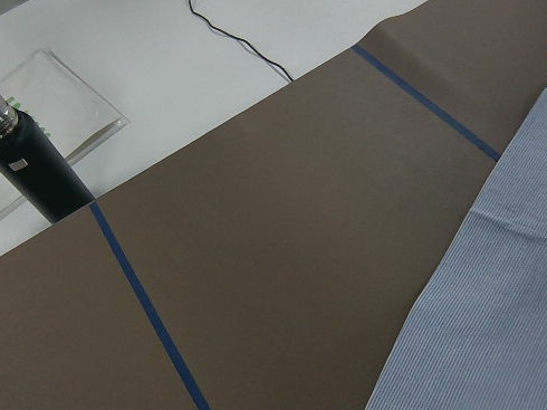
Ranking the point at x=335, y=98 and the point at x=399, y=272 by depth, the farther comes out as the point at x=335, y=98.
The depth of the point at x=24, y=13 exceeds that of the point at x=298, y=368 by 584 millimeters.
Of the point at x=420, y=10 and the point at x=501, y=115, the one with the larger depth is the point at x=420, y=10.
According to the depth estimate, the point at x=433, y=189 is 566 millimeters from the camera.
